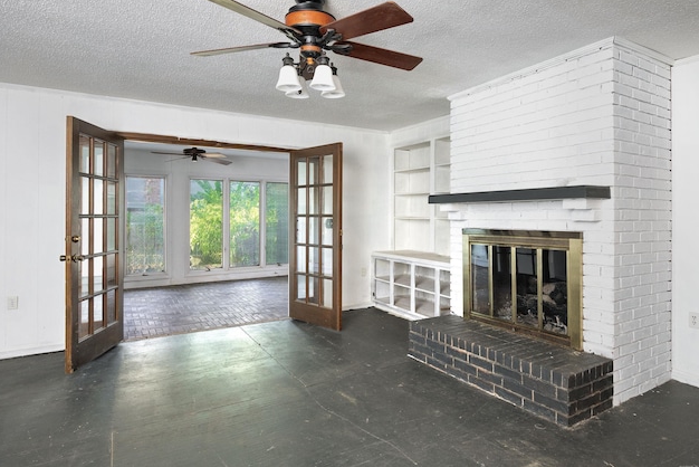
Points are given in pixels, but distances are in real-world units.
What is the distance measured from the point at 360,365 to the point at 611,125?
2.67 m

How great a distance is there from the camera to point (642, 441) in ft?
7.69

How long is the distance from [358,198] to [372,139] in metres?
0.88

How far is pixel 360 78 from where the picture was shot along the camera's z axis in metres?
3.58

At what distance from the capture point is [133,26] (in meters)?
2.58

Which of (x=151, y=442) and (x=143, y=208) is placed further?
(x=143, y=208)

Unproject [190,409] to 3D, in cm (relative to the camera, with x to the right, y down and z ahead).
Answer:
(-109, 120, 277)

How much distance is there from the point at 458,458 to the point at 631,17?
2.80m

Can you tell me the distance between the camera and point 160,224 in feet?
25.9

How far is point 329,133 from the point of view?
5437mm

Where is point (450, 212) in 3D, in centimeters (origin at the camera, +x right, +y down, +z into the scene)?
(100, -20, 400)

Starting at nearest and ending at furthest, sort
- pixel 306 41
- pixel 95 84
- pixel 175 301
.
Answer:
pixel 306 41
pixel 95 84
pixel 175 301

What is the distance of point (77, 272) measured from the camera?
343 cm

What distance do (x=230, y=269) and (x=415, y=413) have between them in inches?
257

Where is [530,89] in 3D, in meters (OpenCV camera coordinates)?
(1.49, -1.18, 3.31)

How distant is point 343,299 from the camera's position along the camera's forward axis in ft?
18.3

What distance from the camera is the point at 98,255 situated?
3808 millimetres

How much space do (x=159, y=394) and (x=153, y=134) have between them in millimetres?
2738

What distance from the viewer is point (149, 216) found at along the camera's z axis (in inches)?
307

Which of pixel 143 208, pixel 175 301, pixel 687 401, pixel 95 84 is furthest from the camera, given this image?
pixel 143 208

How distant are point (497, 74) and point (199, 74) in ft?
8.37

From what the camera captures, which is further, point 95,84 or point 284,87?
point 95,84

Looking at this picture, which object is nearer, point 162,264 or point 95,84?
point 95,84
